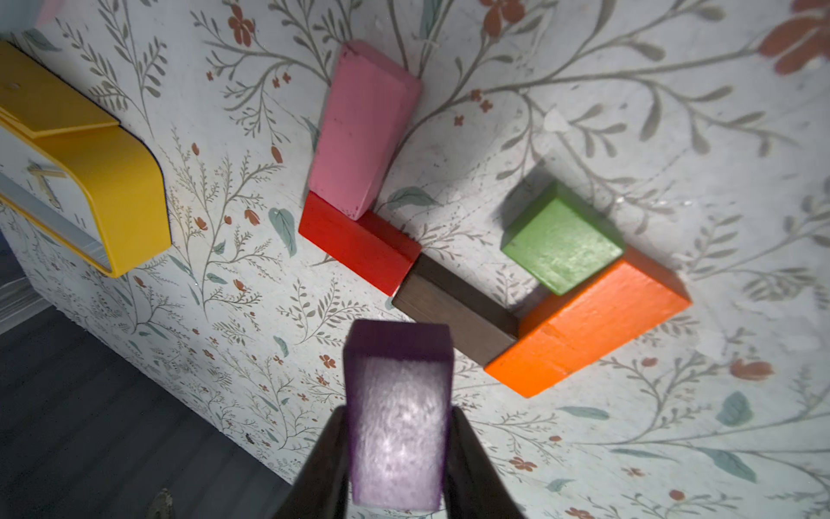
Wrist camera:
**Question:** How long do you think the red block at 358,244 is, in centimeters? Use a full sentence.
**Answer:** The longest measurement of the red block at 358,244 is around 6.0 centimeters.

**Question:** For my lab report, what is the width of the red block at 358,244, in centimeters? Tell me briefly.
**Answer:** The red block at 358,244 measures 3.1 centimeters across.

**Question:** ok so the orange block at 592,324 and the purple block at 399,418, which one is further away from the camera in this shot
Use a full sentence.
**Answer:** Between the purple block at 399,418 and the orange block at 592,324, the one that lies farther from the camera is the orange block.

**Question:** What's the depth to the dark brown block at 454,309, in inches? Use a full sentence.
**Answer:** The dark brown block at 454,309 appears at a camera distance of 5.8 inches.

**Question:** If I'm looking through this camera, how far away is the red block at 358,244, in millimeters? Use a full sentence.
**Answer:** Relative to the camera, the red block at 358,244 sits at a depth of 147 millimeters.

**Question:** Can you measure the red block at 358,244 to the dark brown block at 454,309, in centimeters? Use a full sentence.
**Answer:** The 3D distance between the red block at 358,244 and the dark brown block at 454,309 comes to 5.7 centimeters.

